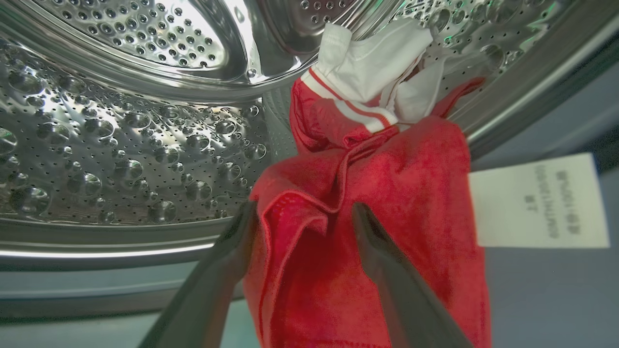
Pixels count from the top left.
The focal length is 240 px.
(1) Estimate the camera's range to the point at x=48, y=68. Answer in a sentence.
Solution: The point at x=48, y=68 lies at roughly 22.1 cm from the camera.
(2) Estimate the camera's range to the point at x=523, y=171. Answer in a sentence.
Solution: The point at x=523, y=171 lies at roughly 7.6 cm from the camera.
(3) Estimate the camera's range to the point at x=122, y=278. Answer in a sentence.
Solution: The point at x=122, y=278 lies at roughly 11.3 cm from the camera.
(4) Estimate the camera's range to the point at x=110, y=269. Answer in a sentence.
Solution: The point at x=110, y=269 lies at roughly 11.2 cm from the camera.
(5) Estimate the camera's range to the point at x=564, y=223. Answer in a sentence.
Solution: The point at x=564, y=223 lies at roughly 6.7 cm from the camera.
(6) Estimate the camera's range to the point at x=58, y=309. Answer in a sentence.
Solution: The point at x=58, y=309 lies at roughly 10.0 cm from the camera.
